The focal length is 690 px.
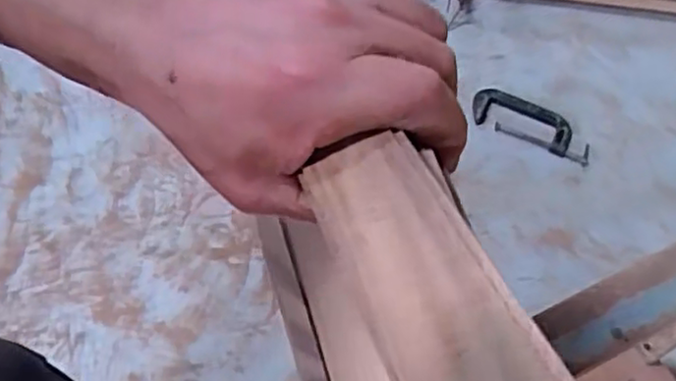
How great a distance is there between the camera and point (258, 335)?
1288 millimetres

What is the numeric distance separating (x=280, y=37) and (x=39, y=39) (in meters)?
0.100

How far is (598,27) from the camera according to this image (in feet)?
5.783

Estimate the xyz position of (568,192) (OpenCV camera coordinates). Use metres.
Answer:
(0.513, 0.005, 1.528)

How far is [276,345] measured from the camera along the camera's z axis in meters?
1.274

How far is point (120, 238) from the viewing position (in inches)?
53.78

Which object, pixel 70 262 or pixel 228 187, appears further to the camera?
pixel 70 262

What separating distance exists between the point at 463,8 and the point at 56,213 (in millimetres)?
1098

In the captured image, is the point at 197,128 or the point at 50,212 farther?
the point at 50,212

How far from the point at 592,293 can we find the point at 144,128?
43.56 inches

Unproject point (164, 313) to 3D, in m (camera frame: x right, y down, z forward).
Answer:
(-0.329, 0.234, 1.302)

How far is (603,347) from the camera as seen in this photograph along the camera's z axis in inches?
22.13

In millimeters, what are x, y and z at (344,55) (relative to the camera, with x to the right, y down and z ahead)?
(2, -43, 219)

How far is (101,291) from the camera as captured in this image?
1.311m

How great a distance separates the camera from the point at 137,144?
1.451 meters

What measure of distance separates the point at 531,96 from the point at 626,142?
0.796ft

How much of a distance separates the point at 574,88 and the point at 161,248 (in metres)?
1.047

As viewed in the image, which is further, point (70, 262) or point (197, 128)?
point (70, 262)

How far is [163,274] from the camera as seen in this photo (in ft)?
4.405

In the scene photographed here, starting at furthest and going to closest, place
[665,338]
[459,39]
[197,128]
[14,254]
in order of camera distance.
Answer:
[459,39] > [14,254] > [665,338] > [197,128]

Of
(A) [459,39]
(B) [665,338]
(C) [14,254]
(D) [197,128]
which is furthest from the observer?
(A) [459,39]

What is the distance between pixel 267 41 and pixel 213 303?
1.150 meters

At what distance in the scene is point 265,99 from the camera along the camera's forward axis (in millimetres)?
220
